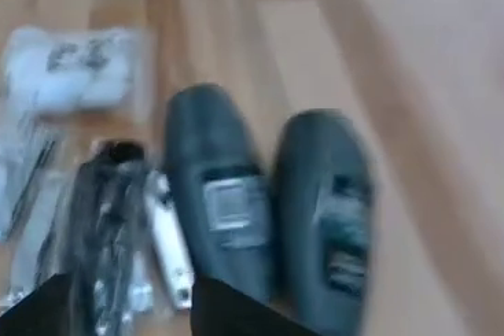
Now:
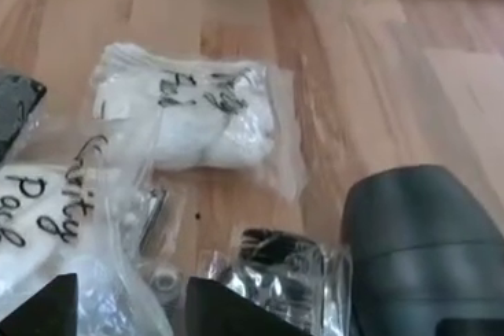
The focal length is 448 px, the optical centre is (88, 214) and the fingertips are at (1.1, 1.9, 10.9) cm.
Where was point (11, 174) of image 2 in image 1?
out of view
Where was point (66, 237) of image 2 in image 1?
out of view
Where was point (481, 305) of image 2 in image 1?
[229, 158]
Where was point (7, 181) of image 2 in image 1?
out of view
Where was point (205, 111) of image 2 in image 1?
[79, 70]
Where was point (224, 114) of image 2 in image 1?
[93, 70]
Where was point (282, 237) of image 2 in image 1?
[122, 144]
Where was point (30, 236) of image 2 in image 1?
out of view
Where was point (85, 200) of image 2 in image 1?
out of view
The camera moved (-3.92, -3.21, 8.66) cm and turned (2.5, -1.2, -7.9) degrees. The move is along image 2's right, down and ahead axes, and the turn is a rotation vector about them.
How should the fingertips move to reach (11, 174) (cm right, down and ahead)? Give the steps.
In image 1: out of view, so can't triangulate
Depth by eye ~ 15.1 cm
Right of the camera = (x - centre x) * depth / focal length = (11 - 88) * 15.1 / 448 = -2.6 cm
Down from the camera = (y - centre y) * depth / focal length = (174 - 214) * 15.1 / 448 = -1.3 cm
From the fingertips = (right, down, depth) - fingertips = (-2.6, -1.3, 15.1) - (1.1, 1.9, 10.9) = (-3.7, -3.2, 4.2) cm
Would closing now pinch that exact spot? no
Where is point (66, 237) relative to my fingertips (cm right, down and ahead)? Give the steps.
In image 1: out of view, so can't triangulate
Depth by eye ~ 13.7 cm
Right of the camera = (x - centre x) * depth / focal length = (66 - 88) * 13.7 / 448 = -0.7 cm
Down from the camera = (y - centre y) * depth / focal length = (237 - 214) * 13.7 / 448 = 0.7 cm
From the fingertips = (right, down, depth) - fingertips = (-0.7, 0.7, 13.7) - (1.1, 1.9, 10.9) = (-1.8, -1.2, 2.8) cm
Would closing now pinch that exact spot? no
